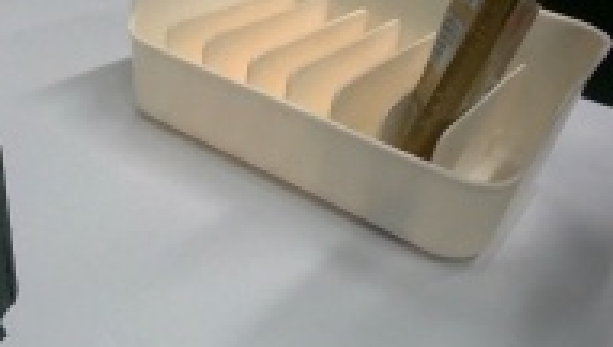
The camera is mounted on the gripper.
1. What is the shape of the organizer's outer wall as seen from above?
A rectangle with rounded corners
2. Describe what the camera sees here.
A cream-coloured holder with a row of upright dividers sits on a white surface. One brownish item stands at a slant in a slot near the right end, and the other slots look empty. Dark areas show at the left edge and in the upper right corner.
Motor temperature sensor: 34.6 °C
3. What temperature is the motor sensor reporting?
34.6 °C
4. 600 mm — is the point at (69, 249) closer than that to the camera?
Yes.
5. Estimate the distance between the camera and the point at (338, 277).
Approximately 309 mm.
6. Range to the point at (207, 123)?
Approximately 367 mm.
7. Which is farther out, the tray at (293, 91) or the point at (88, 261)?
The tray at (293, 91).
